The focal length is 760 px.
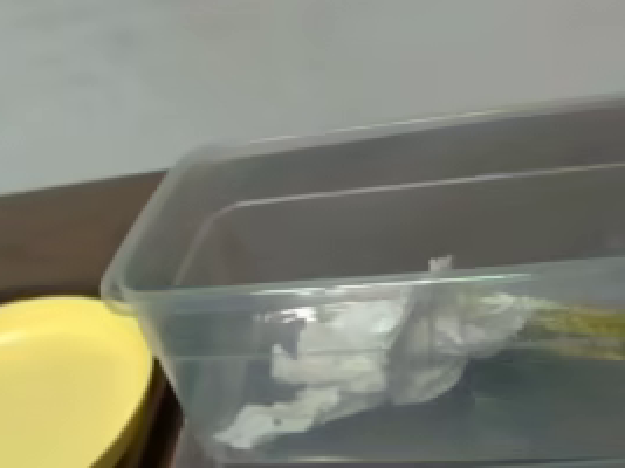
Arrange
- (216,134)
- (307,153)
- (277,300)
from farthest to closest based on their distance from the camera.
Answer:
(216,134) > (307,153) > (277,300)

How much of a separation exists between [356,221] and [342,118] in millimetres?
242

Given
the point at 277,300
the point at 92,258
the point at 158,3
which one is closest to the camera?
the point at 277,300

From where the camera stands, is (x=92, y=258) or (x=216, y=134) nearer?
(x=92, y=258)

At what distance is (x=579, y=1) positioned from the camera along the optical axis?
544mm

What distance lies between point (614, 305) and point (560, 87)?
35.5cm

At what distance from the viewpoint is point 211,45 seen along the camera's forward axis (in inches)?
23.18

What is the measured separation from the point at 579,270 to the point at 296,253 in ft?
0.552

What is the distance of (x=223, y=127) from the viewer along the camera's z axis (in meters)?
0.621

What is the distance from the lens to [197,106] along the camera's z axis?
0.614 meters

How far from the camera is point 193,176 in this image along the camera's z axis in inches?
14.20

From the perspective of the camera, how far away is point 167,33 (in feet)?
1.926

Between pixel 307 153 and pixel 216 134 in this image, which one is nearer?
pixel 307 153

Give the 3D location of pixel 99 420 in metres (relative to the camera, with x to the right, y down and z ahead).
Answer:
(-0.103, 0.090, 0.367)

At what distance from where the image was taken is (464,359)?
11.09 inches

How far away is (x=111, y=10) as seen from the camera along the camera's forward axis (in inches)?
22.98

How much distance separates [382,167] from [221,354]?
0.421ft

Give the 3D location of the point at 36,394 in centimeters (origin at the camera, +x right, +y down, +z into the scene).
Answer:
(-14.6, 8.5, 40.1)

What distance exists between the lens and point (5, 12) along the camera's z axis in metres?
0.592

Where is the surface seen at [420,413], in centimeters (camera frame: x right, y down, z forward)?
(4.3, 7.1, 30.0)

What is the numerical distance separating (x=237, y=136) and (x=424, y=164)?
0.285m

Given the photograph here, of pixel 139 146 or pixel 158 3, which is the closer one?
pixel 158 3

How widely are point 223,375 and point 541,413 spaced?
126 millimetres
